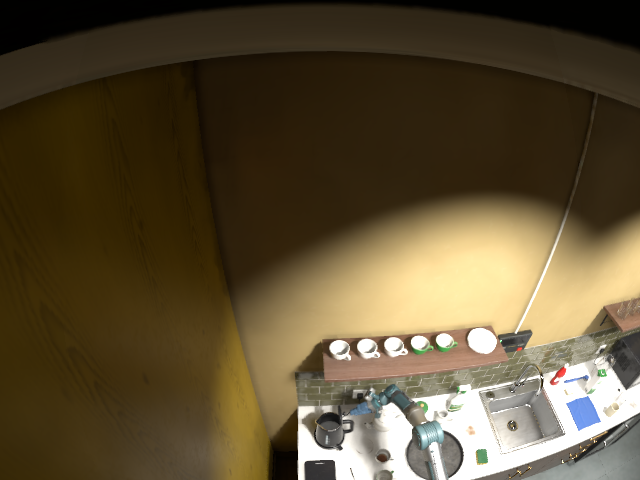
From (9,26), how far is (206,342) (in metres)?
1.013

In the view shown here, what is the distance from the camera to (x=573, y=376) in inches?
73.64

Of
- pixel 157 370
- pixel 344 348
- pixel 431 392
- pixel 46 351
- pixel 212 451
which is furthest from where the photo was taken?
pixel 431 392

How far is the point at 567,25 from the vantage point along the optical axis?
0.355m

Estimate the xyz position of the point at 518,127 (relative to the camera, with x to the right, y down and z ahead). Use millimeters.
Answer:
(725, -411, 1022)

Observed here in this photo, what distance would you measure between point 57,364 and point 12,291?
12.9cm

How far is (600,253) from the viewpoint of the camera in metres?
1.361

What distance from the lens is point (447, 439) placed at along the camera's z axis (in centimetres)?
163.8

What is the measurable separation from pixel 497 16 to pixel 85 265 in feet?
2.729

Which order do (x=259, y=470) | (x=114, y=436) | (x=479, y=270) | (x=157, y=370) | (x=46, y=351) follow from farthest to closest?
(x=259, y=470), (x=479, y=270), (x=157, y=370), (x=114, y=436), (x=46, y=351)

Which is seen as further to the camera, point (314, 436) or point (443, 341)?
point (314, 436)

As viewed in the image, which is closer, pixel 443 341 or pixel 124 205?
pixel 124 205

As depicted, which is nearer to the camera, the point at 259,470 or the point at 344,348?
the point at 344,348

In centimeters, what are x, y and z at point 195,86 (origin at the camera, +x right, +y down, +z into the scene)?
(-39.4, -48.6, 92.8)

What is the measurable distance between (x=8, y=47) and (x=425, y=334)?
1.786m

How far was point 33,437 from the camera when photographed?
0.254 m

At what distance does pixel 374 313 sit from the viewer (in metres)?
1.472

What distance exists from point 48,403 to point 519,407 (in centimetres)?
262.1

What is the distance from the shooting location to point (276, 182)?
3.677 ft

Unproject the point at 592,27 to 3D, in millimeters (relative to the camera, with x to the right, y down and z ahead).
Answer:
(407, -317, 305)

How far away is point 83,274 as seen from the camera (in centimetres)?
42.7

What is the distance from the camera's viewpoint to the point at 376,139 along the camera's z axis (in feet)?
3.446

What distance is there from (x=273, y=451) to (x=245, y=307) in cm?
168.1
